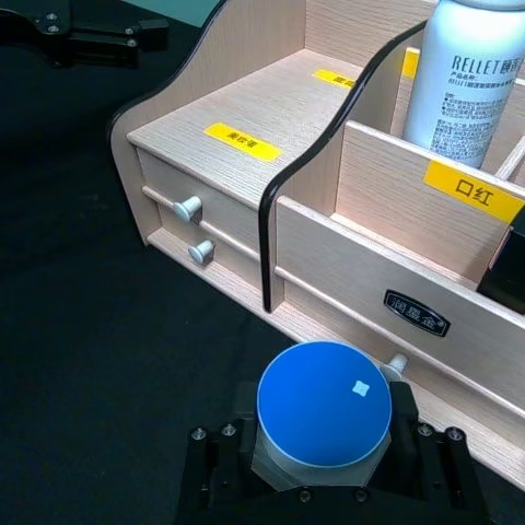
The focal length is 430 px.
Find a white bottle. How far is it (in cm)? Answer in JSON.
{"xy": [477, 38], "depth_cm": 16.9}
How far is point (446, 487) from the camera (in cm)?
12.1
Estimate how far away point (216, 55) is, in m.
0.272
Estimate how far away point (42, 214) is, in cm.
32.0
